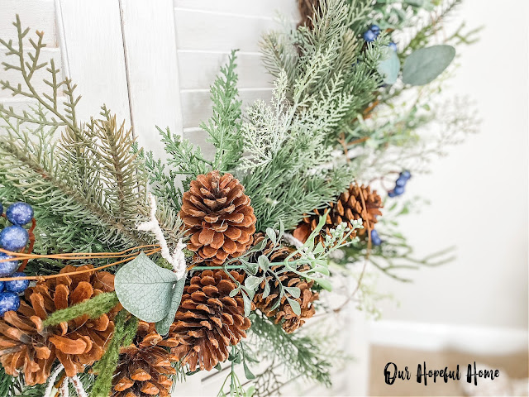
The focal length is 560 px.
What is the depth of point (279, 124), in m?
0.369
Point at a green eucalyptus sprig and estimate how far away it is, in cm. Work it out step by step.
Pixel: (288, 264)
Endpoints: (231, 292), (361, 227)
Apparent size = √((361 - 231)² + (292 - 227)²) = 145 px
Actual size ≈ 9.0 cm
Depth = focal length · actual size / apparent size = 560 · 9.0 / 145 = 34.8 cm
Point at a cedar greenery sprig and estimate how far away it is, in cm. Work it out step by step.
Pixel: (226, 118)
Endpoints: (224, 171), (232, 50)
Apparent size = √((232 - 224)² + (171 - 50)²) = 121 px
Actual size ≈ 7.9 cm
Depth = focal length · actual size / apparent size = 560 · 7.9 / 121 = 36.6 cm
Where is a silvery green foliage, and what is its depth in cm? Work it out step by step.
Pixel: (291, 155)
Endpoints: (271, 226), (306, 82)
Apparent size = √((306 - 271)² + (226 - 82)²) = 148 px
Actual size ≈ 10.2 cm
Depth = focal length · actual size / apparent size = 560 · 10.2 / 148 = 38.6 cm
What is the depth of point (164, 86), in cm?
38.4
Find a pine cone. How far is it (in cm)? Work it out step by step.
Pixel: (209, 319)
Endpoints: (194, 370), (222, 270)
Apparent size = √((222 - 194)² + (370 - 270)²) = 104 px
Actual size ≈ 6.3 cm
Depth = focal length · actual size / apparent size = 560 · 6.3 / 104 = 33.9 cm
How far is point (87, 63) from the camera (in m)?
0.352
